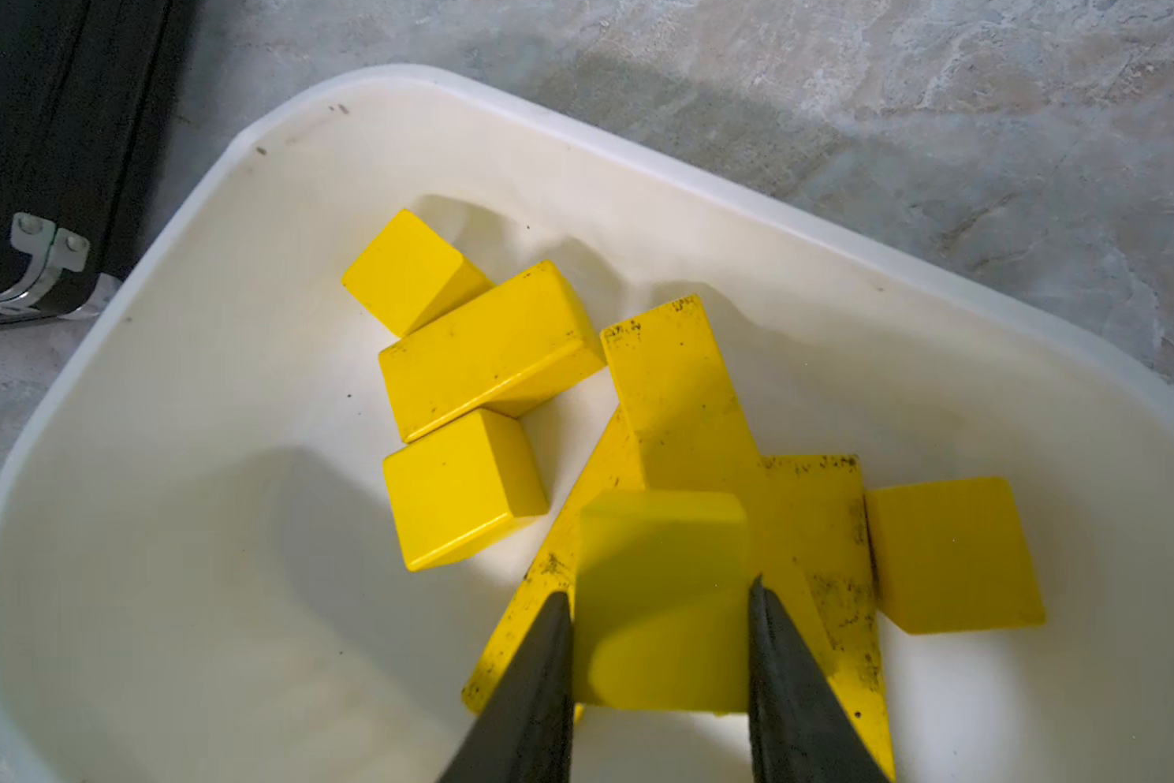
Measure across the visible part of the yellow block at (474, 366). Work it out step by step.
True size: about 6.0 cm
Opposite edges: (393, 409), (584, 310)
Size in pixels = sqrt((584 - 393)^2 + (409 - 310)^2) = 215 px
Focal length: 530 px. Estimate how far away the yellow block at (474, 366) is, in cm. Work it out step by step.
Depth = focal length * true size / size in pixels = 530 * 6.0 / 215 = 14.8 cm
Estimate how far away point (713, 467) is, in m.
0.133
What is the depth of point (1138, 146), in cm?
17.5
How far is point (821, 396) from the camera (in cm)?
15.9
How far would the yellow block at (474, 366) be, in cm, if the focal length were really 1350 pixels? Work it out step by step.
Depth = focal length * true size / size in pixels = 1350 * 6.0 / 215 = 37.7 cm
